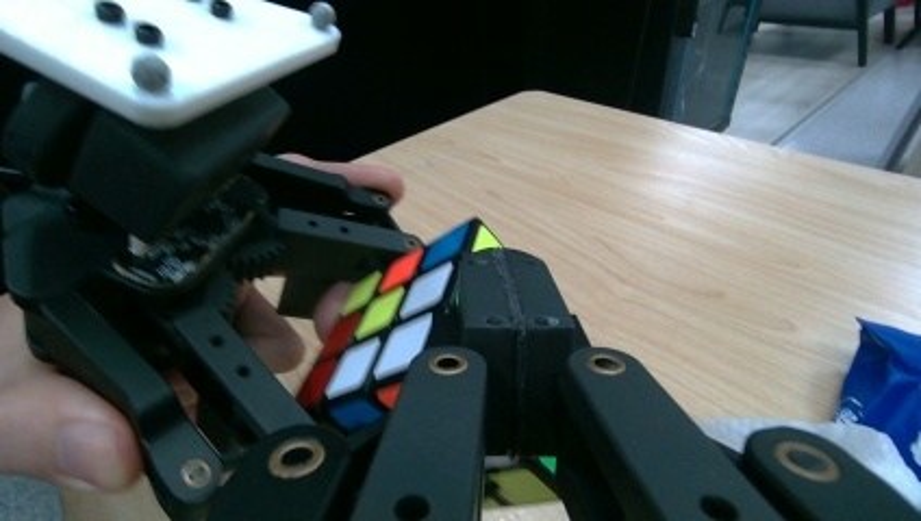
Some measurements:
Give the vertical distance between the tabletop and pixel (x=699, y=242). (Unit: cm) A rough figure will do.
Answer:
0 cm
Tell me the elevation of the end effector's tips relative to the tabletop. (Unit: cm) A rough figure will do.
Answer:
14 cm
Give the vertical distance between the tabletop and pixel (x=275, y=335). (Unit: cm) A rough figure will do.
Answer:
9 cm
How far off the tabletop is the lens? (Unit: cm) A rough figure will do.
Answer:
21 cm
